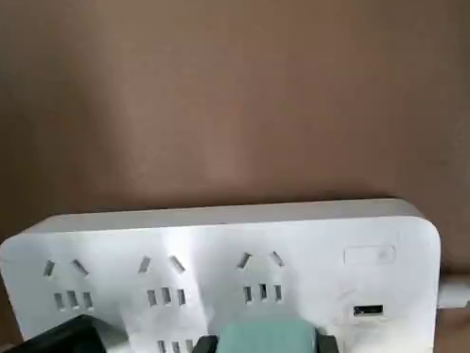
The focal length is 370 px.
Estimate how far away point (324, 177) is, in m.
0.17
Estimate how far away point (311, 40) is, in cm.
14.9
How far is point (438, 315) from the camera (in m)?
0.19
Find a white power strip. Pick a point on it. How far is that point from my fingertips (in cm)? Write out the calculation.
Where the fingertips would meet: at (269, 350), depth ≈ 15.6 cm
White power strip: at (165, 276), depth ≈ 15.1 cm
Forward = object depth − fingertip depth = 15.1 − 15.6 = -0.5 cm
Right of the fingertips ≈ -4.3 cm
Down from the fingertips ≈ -3.2 cm
Distance = √(forward² + right² + down²) = √((-0.5)² + (-4.3)² + (-3.2)²) = 5.4 cm
